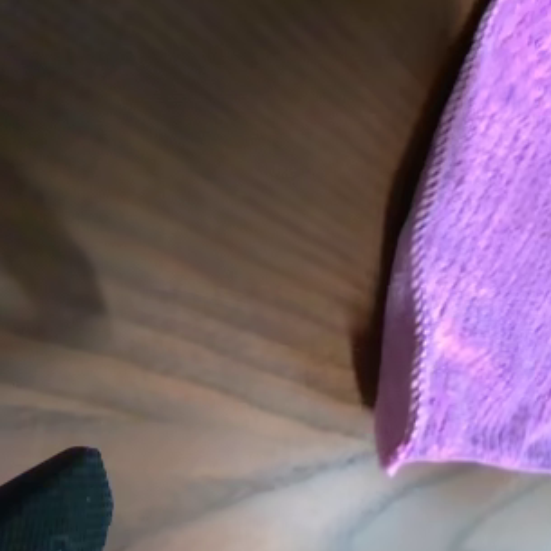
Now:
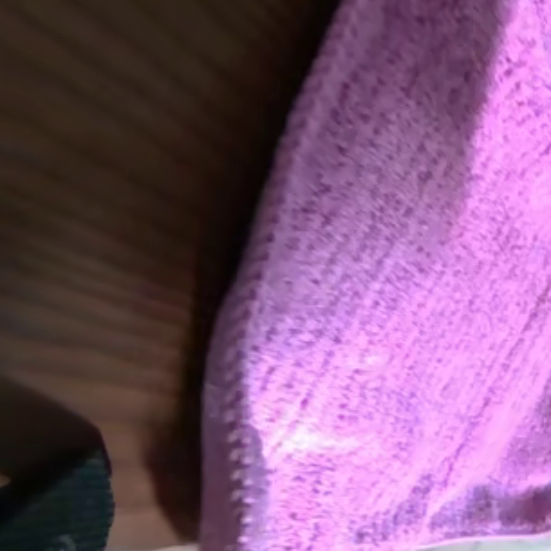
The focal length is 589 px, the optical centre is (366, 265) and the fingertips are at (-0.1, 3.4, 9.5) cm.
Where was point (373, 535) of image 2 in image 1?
[483, 443]
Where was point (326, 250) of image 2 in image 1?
[457, 204]
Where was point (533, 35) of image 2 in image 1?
out of view
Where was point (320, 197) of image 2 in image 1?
[454, 168]
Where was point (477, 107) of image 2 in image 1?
out of view
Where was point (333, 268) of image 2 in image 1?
[461, 217]
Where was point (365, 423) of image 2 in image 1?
[480, 338]
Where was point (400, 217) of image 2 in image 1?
[502, 186]
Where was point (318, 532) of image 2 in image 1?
[447, 418]
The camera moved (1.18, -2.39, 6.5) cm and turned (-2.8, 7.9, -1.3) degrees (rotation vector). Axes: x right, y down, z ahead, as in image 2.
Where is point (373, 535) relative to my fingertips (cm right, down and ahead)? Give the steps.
Same point in image 1: (483, 443)
Lens distortion: small
With the camera's turn undone = (483, 443) rotated by (2.8, -7.9, 1.3) degrees = (396, 411)
Parallax in y = 411 - 535 = -124 px
Pixels from centre = 411 - 265 = 146 px
Depth = (focal length · move down - pixels from centre · move ahead) / parallax = (589 · (-2.39) - 146 · 6.5) / (-124) = (-1407.71 - 949) / (-124) = -2356.71 / (-124) = 19.0 cm
Right of the camera = (x - centre x) · depth / focal length = (373 - 366) · 19.0 / 589 = 0.2 cm
Down from the camera = (y - centre y) · depth / focal length = (535 - 265) · 19.0 / 589 = 8.7 cm
From the fingertips = (right, down, depth) - fingertips = (0.2, 8.7, 19.0) - (-0.1, 3.4, 9.5) = (0.3, 5.3, 9.5) cm
Would the fingertips close on that exact spot? no
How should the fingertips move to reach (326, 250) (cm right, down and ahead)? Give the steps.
Same point in image 1: (457, 204)
Lens distortion: small
With the camera's turn undone = (457, 204) rotated by (2.8, -7.9, 1.3) degrees = (377, 177)
Parallax in y = 177 - 250 = -73 px
Pixels from centre = 177 - 265 = -88 px
Depth = (focal length · move down - pixels from centre · move ahead) / parallax = (589 · (-2.39) - (-88) · 6.5) / (-73) = (-1407.71 - (-572)) / (-73) = -835.71 / (-73) = 11.4 cm
Right of the camera = (x - centre x) · depth / focal length = (326 - 366) · 11.4 / 589 = -0.8 cm
Down from the camera = (y - centre y) · depth / focal length = (250 - 265) · 11.4 / 589 = -0.3 cm
From the fingertips = (right, down, depth) - fingertips = (-0.8, -0.3, 11.4) - (-0.1, 3.4, 9.5) = (-0.7, -3.7, 1.9) cm
Would the fingertips close on that exact spot? no
